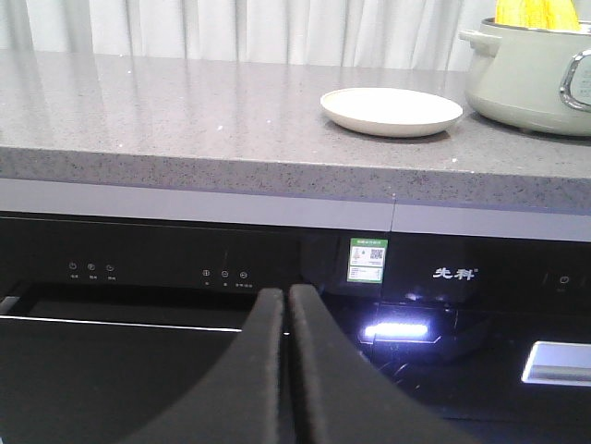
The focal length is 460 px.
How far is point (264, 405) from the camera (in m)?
0.068
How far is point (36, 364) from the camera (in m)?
0.667
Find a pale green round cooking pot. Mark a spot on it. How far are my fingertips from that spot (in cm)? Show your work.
Where the fingertips would meet: pixel (284, 318), depth ≈ 12.0 cm
Pale green round cooking pot: pixel (528, 74), depth ≈ 58.7 cm
Ahead = object depth − fingertip depth = 58.7 − 12.0 = 46.7 cm
Right of the fingertips ≈ 31.0 cm
Down from the fingertips ≈ -19.3 cm
Straight-line distance = √(ahead² + right² + down²) = √(46.7² + 31.0² + (-19.3)²) = 59.3 cm
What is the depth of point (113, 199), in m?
0.553
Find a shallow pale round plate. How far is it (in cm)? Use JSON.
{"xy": [376, 111], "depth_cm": 69.6}
